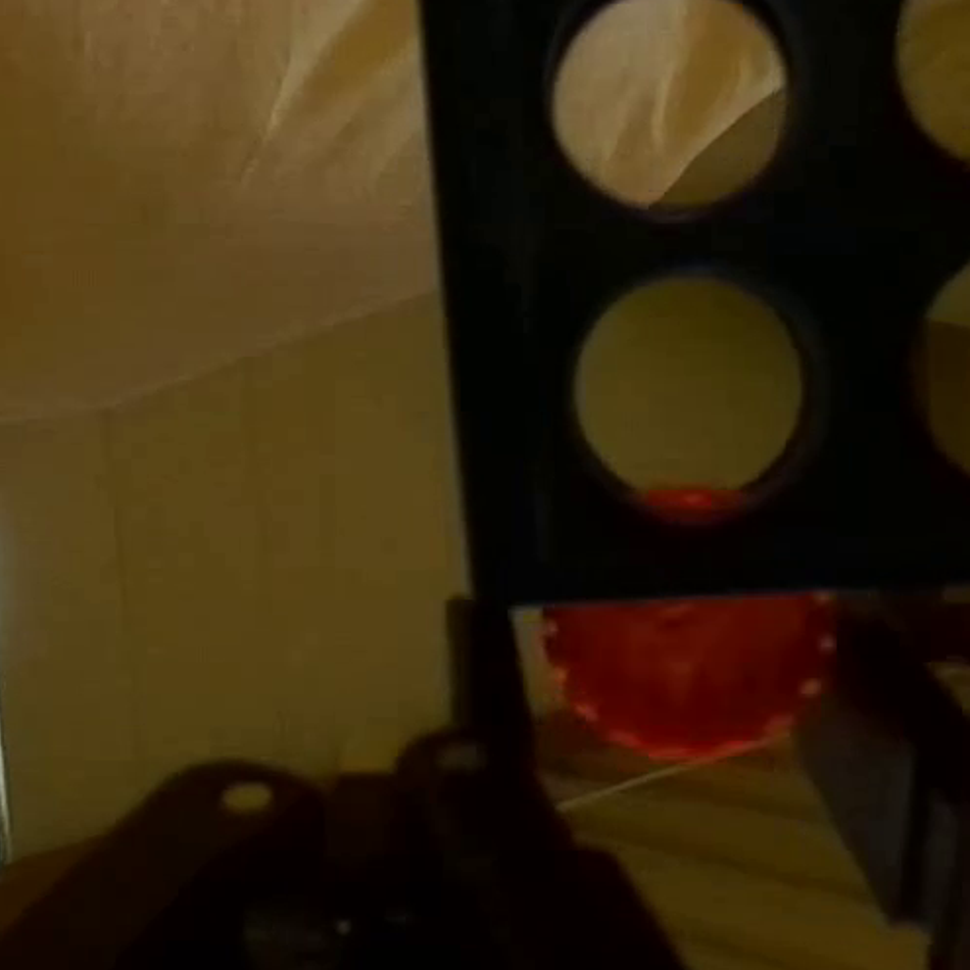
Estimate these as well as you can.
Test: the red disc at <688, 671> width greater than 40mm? No
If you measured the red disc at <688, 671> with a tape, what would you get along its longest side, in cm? 3.0cm
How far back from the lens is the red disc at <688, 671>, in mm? 154mm
